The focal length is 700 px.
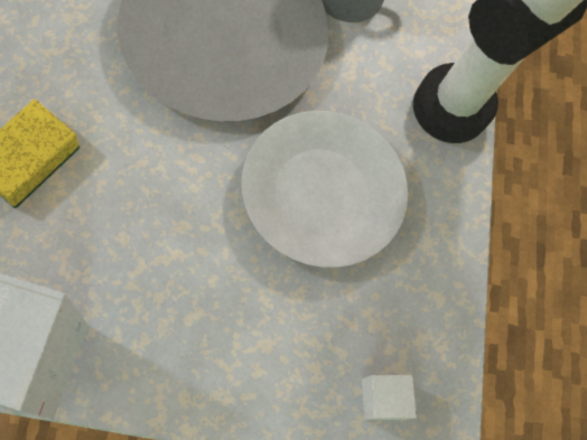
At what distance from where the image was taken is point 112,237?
0.756m

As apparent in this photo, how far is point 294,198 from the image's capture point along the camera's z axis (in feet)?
2.624

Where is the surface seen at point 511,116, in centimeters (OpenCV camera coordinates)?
(50.5, -24.0, 169.0)

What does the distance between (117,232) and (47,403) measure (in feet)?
0.673

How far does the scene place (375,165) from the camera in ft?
2.692

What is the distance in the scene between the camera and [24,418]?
130.7cm

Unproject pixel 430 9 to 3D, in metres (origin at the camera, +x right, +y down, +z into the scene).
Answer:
(0.174, -0.269, 0.916)

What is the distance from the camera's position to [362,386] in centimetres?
74.6

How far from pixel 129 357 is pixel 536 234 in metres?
1.136

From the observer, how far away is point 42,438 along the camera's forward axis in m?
1.301

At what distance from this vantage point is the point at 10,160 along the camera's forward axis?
2.391 feet

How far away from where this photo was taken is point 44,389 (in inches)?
23.70

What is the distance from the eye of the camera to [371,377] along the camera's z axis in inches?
28.06

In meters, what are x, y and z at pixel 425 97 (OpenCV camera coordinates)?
(0.152, -0.142, 0.832)
